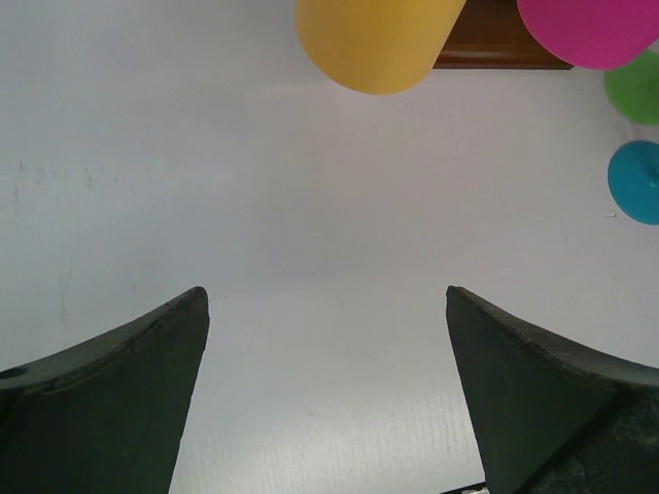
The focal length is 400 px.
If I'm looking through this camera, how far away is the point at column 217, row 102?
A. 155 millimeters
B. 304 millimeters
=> B. 304 millimeters
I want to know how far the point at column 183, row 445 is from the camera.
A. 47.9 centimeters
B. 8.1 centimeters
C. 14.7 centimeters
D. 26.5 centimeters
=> D. 26.5 centimeters
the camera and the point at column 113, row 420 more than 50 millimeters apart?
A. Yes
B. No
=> A. Yes
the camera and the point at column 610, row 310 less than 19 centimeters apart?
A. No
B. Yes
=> A. No
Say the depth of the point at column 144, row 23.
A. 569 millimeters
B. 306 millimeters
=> B. 306 millimeters
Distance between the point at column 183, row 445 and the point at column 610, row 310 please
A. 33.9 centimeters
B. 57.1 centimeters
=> A. 33.9 centimeters
